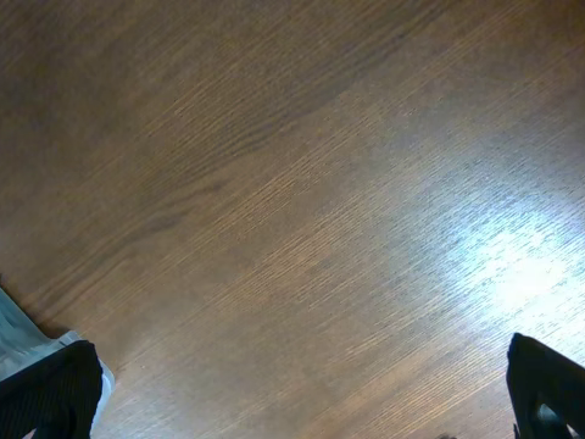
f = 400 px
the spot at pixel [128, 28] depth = 29 cm
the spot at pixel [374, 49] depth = 30 cm
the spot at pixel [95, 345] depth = 36 cm
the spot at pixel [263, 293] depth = 34 cm
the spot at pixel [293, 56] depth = 30 cm
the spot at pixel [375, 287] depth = 34 cm
